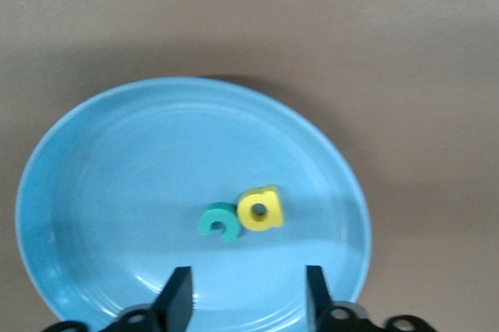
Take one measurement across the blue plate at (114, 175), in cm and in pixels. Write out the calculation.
Real size ≈ 19.2 cm
Opposite edges: (31, 155), (362, 286)
Size in the image = √((362 − 31)² + (286 − 155)²) = 356 px
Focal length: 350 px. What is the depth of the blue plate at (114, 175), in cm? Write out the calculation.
Depth = focal length × real size / size in the image = 350 × 19.2 / 356 = 18.9 cm
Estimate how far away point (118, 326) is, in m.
0.11
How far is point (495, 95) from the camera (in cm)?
19.3
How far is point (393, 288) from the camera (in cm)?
23.7
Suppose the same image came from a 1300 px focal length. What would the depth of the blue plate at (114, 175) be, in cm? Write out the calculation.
Depth = focal length × real size / size in the image = 1300 × 19.2 / 356 = 70.1 cm
